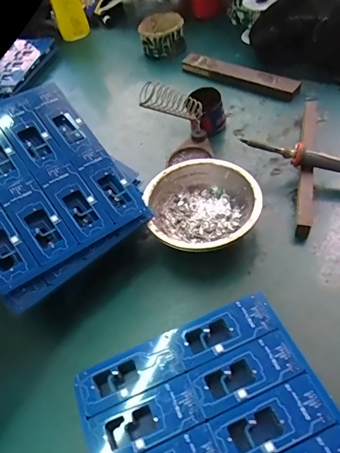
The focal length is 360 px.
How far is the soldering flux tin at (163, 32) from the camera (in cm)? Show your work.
Opposite edges: (160, 12), (160, 59)
Actual size ≈ 8.9 cm
Size in the image = 59 - 12 = 47 px
Distance = focal length * actual size / size in the image = 360 * 8.9 / 47 = 68.2 cm
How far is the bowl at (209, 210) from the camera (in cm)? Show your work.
Opposite edges: (143, 200), (262, 200)
Actual size ≈ 13.7 cm
Size in the image = 262 - 143 = 119 px
Distance = focal length * actual size / size in the image = 360 * 13.7 / 119 = 41.4 cm
